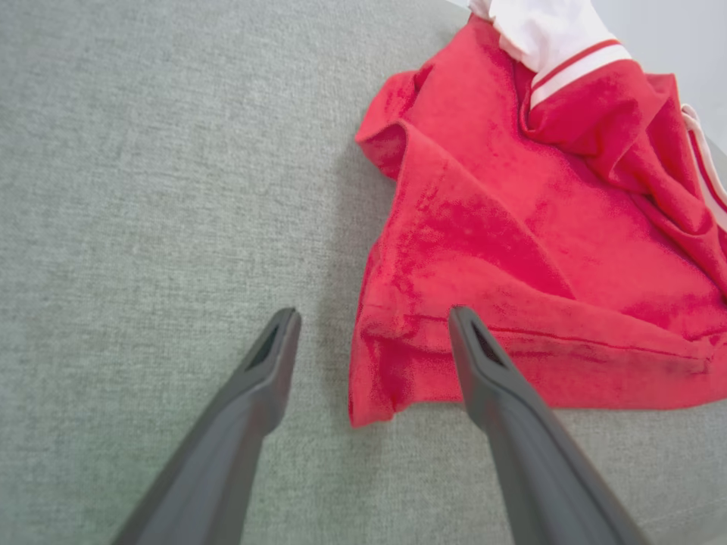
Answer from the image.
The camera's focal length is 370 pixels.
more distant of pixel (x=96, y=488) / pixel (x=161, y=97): Pixel (x=161, y=97)
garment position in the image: (x=487, y=227)
